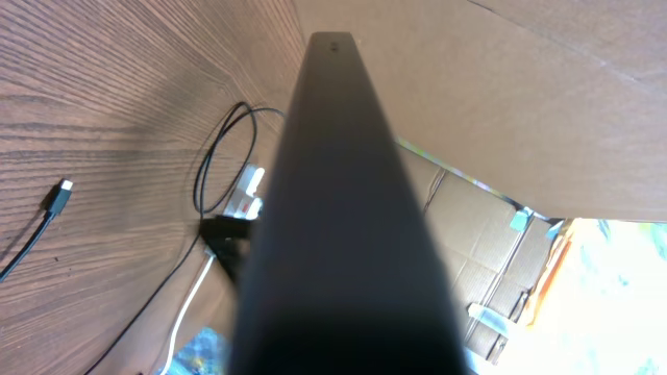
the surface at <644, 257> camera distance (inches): 41
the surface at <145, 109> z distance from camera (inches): 13
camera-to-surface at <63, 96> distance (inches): 9
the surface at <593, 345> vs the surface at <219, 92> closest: surface at <219, 92>
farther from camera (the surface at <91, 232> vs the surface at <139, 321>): surface at <139, 321>
